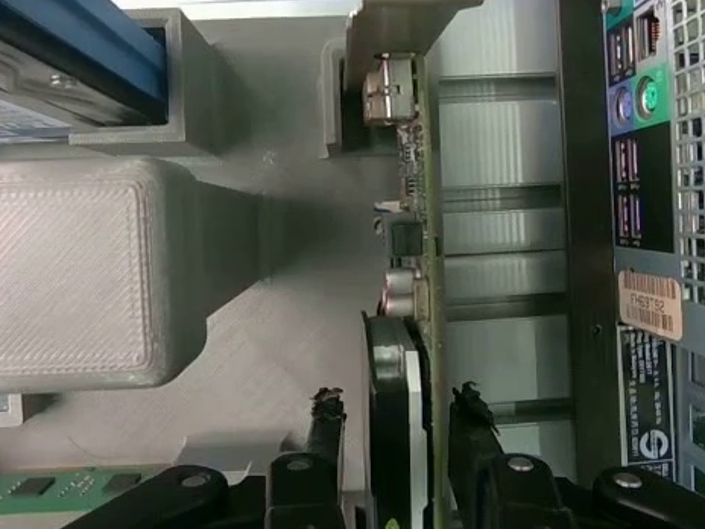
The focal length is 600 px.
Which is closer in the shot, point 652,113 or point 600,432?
point 652,113

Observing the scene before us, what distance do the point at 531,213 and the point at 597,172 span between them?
0.027m

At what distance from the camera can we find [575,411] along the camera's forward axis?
0.204 m

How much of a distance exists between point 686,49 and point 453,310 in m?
0.109

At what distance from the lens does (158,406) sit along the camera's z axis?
210mm

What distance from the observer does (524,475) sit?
0.101 m

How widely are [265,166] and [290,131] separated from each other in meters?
0.015

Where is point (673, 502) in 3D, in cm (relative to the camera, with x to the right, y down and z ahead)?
(5.0, 3.7, 9.3)

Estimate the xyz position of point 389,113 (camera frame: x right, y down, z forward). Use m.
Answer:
(0.008, -0.033, 0.128)

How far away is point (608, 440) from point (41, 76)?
0.641 feet

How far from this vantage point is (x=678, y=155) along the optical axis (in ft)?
0.501

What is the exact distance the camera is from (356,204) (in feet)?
0.668

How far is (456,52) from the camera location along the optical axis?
204 millimetres

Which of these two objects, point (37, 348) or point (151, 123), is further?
point (151, 123)

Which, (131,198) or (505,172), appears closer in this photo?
(131,198)

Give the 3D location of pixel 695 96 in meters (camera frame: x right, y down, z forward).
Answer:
(0.086, -0.042, 0.144)

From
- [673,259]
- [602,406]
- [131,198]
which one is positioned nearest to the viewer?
[131,198]

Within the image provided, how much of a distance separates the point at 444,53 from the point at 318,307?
98 mm

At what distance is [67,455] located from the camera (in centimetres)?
21.1

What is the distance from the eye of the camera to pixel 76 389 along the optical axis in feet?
0.237

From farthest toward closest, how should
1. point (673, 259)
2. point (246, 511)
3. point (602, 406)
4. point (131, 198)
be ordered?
1. point (602, 406)
2. point (673, 259)
3. point (246, 511)
4. point (131, 198)

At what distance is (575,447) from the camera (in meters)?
0.207
